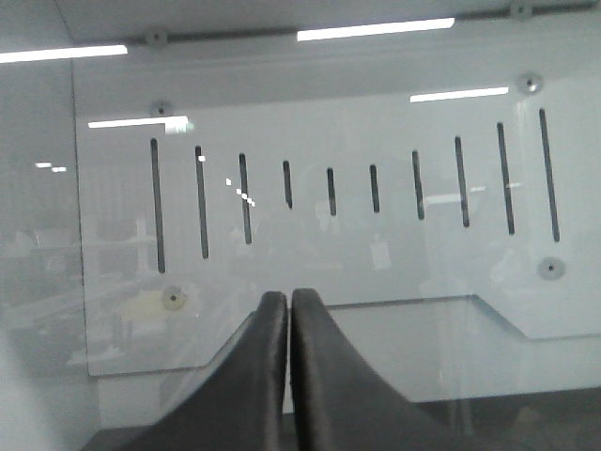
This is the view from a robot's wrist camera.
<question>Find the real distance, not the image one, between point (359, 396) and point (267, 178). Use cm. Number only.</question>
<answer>98.6</answer>
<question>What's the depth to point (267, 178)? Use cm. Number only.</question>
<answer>105.2</answer>
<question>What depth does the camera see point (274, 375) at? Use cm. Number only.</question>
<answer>7.9</answer>
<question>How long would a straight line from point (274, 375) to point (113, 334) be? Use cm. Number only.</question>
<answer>108.0</answer>
